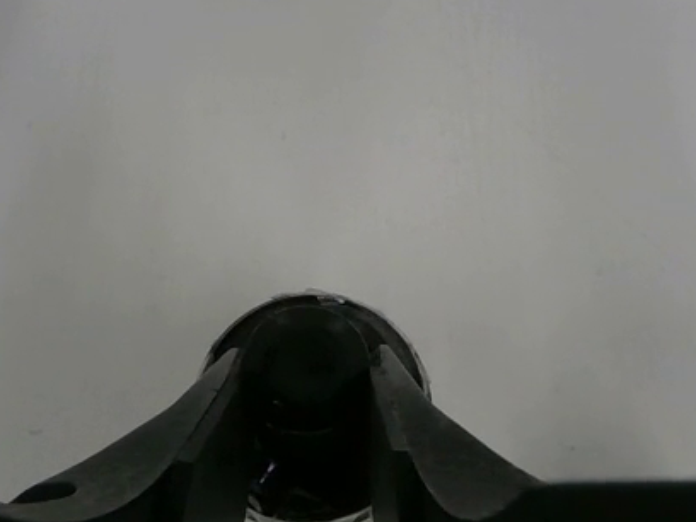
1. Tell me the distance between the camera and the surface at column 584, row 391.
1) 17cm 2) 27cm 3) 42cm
2)
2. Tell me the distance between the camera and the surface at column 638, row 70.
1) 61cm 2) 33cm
2)
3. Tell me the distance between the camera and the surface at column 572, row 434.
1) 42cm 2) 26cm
2)
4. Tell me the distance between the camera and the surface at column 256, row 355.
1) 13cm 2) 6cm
1)
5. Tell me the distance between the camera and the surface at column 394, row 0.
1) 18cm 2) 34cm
2)
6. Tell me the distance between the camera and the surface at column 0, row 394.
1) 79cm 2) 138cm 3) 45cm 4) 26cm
4)
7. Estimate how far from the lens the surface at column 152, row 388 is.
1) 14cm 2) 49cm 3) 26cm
3)
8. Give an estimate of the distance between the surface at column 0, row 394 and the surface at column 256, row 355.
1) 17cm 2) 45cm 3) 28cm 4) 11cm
1)
